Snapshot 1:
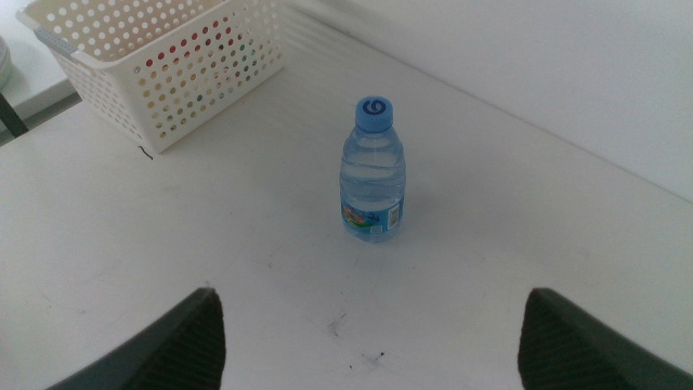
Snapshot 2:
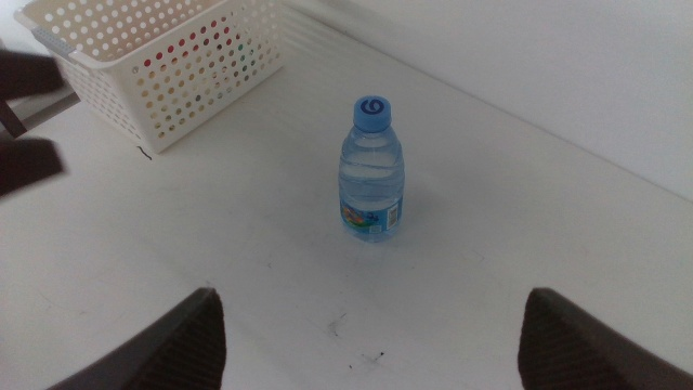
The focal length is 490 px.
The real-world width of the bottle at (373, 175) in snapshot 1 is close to 6 centimeters.
